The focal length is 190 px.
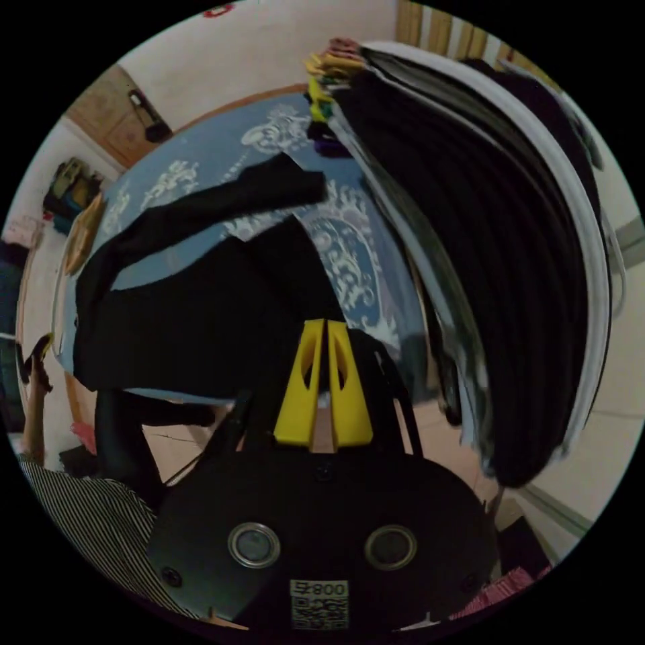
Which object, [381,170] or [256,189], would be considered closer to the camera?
[381,170]

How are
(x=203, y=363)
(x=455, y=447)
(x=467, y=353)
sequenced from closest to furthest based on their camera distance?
1. (x=467, y=353)
2. (x=203, y=363)
3. (x=455, y=447)

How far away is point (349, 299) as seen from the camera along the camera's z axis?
0.285 meters

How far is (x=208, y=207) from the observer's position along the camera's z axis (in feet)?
1.037

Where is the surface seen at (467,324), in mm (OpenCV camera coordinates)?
(106, -3, 115)

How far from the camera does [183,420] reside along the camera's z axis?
2.142 ft

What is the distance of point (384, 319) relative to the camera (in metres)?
0.279

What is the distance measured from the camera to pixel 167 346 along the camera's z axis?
29.2 centimetres

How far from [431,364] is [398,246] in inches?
6.11

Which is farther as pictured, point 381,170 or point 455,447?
point 455,447

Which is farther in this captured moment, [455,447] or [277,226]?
[455,447]

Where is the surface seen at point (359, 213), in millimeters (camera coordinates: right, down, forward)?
(62, -206, 298)

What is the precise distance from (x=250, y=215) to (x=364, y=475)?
406 mm

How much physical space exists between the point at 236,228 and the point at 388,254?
285 mm

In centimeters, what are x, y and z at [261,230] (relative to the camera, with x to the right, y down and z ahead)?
(-11.7, -18.2, 30.7)

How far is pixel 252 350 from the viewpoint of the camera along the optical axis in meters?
0.277

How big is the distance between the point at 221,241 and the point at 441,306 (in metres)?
0.373

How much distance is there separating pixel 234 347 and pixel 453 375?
0.299 meters

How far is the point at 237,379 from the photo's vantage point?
27.4cm

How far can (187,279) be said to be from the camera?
0.307 meters

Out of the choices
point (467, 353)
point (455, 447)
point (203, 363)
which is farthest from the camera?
point (455, 447)

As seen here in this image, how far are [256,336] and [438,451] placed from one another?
105.0 cm

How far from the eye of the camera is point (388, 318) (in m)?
0.279
